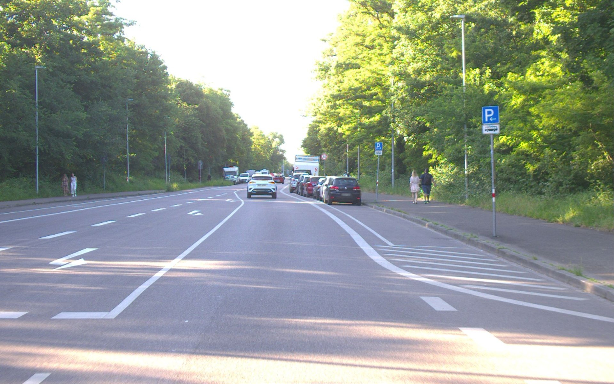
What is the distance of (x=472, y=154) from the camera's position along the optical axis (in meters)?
50.3

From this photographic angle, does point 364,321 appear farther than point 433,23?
No

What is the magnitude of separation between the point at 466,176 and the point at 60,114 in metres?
29.8

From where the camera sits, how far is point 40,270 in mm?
16743

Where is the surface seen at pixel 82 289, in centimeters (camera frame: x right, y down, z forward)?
(-288, 131, 1424)

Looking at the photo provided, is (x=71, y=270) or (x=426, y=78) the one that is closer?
(x=71, y=270)

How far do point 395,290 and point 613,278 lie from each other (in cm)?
364

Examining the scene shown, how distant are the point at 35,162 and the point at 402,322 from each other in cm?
6864

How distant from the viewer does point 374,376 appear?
843cm

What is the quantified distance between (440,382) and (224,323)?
134 inches

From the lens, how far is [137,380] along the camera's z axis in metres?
8.07

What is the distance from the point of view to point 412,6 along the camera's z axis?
216ft

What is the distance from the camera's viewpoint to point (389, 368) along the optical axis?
8713 mm

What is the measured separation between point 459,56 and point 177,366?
4869cm

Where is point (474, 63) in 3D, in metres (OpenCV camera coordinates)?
(8.52, -6.22, 55.07)

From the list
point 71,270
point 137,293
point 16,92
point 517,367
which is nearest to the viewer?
point 517,367

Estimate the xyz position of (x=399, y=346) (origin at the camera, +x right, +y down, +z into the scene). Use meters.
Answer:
(0.86, 1.43, 9.94)

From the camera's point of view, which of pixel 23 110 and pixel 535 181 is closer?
pixel 535 181

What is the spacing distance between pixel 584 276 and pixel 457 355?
7767 mm

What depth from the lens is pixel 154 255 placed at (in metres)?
19.9

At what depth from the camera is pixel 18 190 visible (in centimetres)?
6760

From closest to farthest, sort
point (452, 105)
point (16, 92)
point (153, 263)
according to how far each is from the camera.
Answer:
1. point (153, 263)
2. point (452, 105)
3. point (16, 92)

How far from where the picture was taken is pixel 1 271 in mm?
16660
